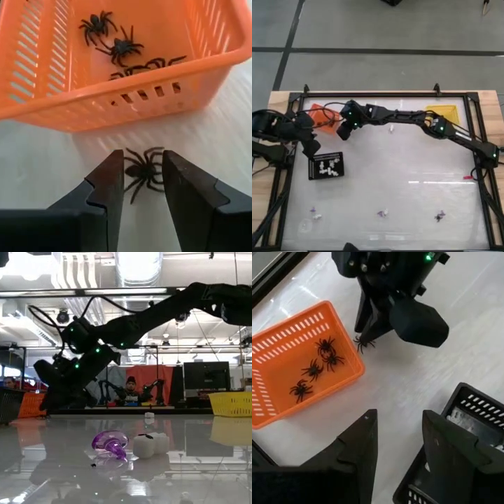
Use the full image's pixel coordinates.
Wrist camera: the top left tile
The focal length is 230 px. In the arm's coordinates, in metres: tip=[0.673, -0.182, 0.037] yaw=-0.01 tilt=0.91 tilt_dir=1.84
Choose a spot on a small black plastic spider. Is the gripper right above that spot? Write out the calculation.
Small black plastic spider: pixel (144, 170)
Spot straight below the gripper: (155, 173)
Gap right in the image ≈ -0.006 m
Gap up in the image ≈ 0.002 m
Image right, in the arm's axes = (cos(yaw), sin(yaw)) = (cos(-0.01), sin(-0.01)) = (1.000, -0.010)
Image up, in the arm's axes = (-sin(yaw), cos(yaw)) = (0.010, 1.000)
Move = gap right × image right + gap up × image up = -0.006 × (1.000, -0.010) + 0.002 × (0.010, 1.000) = (-0.006, 0.002) m
Target = tip + move = (0.673, -0.182) + (-0.006, 0.002) = (0.667, -0.180) m
Distance to move = √((-0.006)² + 0.002²) = 0.006 m
Lined up (within 0.02 m)? 0.006 < 0.02, so yes
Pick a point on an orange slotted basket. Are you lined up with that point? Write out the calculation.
Orange slotted basket: pixel (113, 105)
Spot straight below the gripper: (155, 173)
Gap right in the image ≈ -0.009 m
Gap up in the image ≈ 0.020 m
Image right, in the arm's axes = (cos(yaw), sin(yaw)) = (cos(-0.01), sin(-0.01)) = (1.000, -0.010)
Image up, in the arm's axes = (-sin(yaw), cos(yaw)) = (0.010, 1.000)
Move = gap right × image right + gap up × image up = -0.009 × (1.000, -0.010) + 0.020 × (0.010, 1.000) = (-0.009, 0.020) m
Target = tip + move = (0.673, -0.182) + (-0.009, 0.020) = (0.664, -0.162) m
Distance to move = √((-0.009)² + 0.020²) = 0.022 m
Lined up (within 0.02 m)? 0.022 ≥ 0.02, so no
